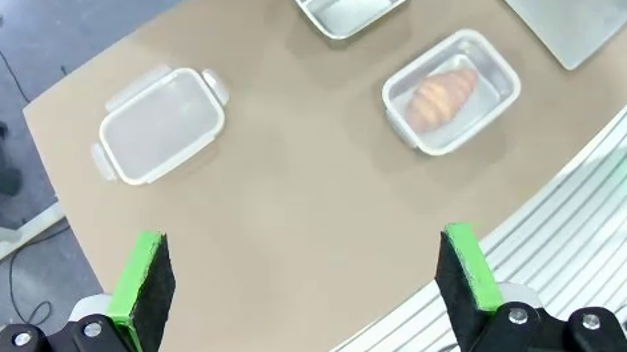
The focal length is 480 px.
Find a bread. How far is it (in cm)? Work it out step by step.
Position in the image: (437, 100)
Edges: (422, 82), (458, 111)
Apparent size = sqrt((458 - 422)^2 + (111 - 82)^2) = 46 px
Real size: about 7.0 cm
Depth = focal length * real size / apparent size = 480 * 7.0 / 46 = 73.0 cm
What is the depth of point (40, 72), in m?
1.756
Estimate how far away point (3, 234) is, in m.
1.363
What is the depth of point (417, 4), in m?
0.784
